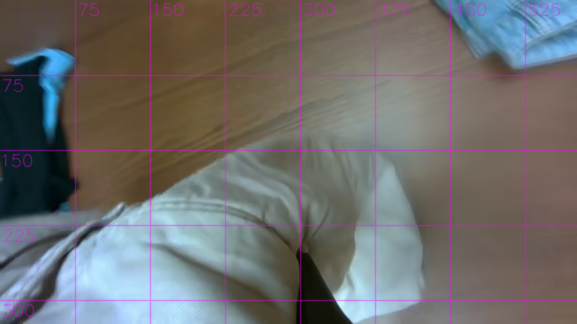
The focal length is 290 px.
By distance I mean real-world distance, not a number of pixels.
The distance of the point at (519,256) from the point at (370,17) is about 36.1cm.
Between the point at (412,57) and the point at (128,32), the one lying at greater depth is the point at (128,32).
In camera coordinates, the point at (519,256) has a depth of 34.7cm.
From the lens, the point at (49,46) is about 62.7cm away.
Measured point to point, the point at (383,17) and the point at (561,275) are 38.4cm apart.
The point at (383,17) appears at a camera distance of 40.3cm.
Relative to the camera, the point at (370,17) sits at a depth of 40.9cm.
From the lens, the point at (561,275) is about 33.4cm away.
